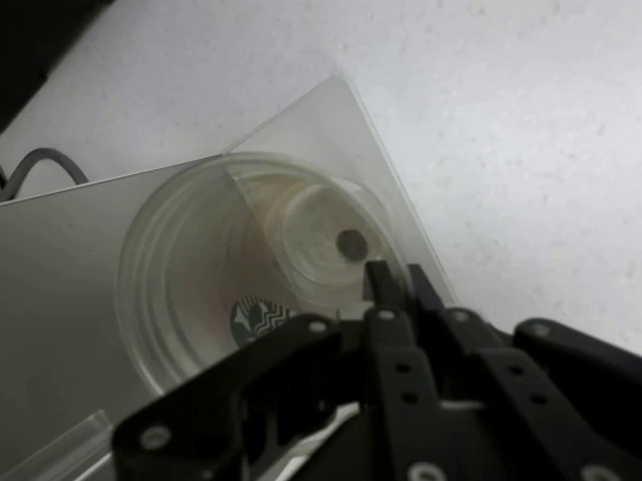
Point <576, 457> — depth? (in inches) Roughly 3 inches.
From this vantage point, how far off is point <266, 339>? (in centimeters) Its depth is about 11 centimeters.
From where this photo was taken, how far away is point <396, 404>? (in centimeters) About 9 centimeters from the camera.
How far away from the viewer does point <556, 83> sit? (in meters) 0.24 meters.
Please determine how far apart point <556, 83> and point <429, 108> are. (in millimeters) Estimated: 62 millimeters.
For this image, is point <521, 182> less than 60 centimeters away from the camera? yep
